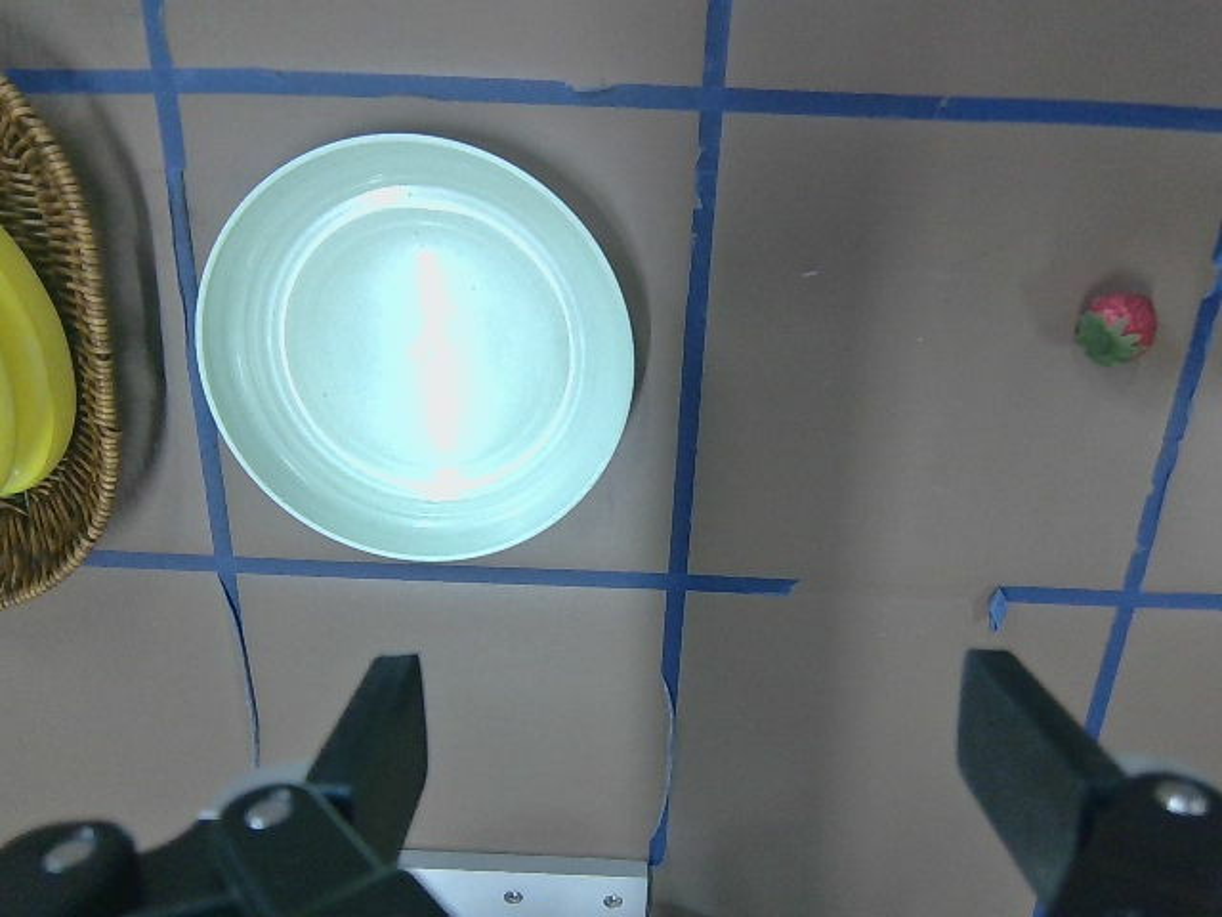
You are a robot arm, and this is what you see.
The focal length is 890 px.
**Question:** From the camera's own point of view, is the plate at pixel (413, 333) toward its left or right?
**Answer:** Left

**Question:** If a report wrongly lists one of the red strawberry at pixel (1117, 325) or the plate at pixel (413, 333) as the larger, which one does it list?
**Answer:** The red strawberry

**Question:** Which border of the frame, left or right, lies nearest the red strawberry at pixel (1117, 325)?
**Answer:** Right

